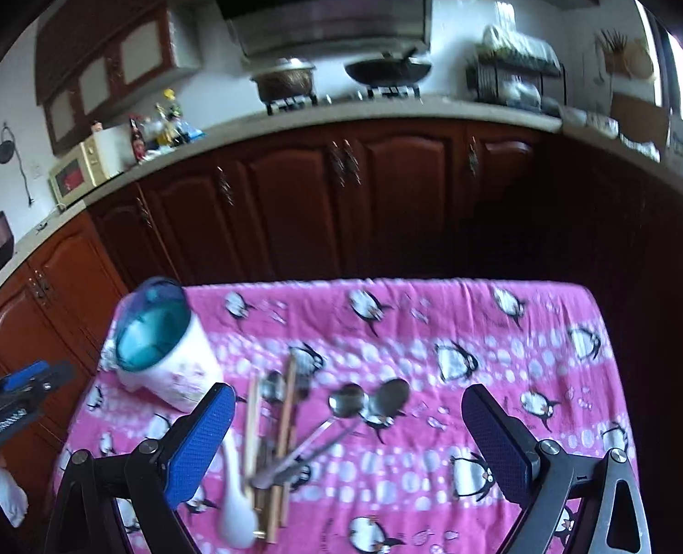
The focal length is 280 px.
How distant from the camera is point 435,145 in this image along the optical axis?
80.3cm

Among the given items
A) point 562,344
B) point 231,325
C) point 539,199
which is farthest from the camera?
point 539,199

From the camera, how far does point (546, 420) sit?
0.219 metres

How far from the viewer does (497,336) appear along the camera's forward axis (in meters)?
0.311

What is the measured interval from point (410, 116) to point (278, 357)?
778 millimetres

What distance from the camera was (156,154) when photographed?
35.68 inches

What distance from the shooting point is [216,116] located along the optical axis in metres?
1.211

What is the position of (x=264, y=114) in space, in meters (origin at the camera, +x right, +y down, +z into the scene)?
(-0.374, -0.812, 1.192)

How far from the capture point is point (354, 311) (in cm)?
36.2

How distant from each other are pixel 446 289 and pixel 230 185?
0.830m

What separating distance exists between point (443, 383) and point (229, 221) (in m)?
0.933

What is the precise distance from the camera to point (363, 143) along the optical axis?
818 millimetres

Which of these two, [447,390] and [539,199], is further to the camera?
[539,199]

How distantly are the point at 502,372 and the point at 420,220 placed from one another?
0.749 m

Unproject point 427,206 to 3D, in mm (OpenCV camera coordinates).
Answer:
(296, -248, 929)

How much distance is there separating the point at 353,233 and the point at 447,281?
674mm

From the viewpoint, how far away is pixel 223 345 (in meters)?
0.382

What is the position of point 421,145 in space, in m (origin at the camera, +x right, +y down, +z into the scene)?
(0.251, -0.424, 0.806)

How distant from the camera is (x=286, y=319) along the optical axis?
38.0 cm

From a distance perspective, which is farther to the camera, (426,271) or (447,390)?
(426,271)

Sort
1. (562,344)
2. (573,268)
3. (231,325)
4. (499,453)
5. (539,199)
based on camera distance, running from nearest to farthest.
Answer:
1. (499,453)
2. (562,344)
3. (231,325)
4. (573,268)
5. (539,199)

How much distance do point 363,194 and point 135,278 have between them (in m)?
1.139

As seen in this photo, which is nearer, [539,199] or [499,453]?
[499,453]
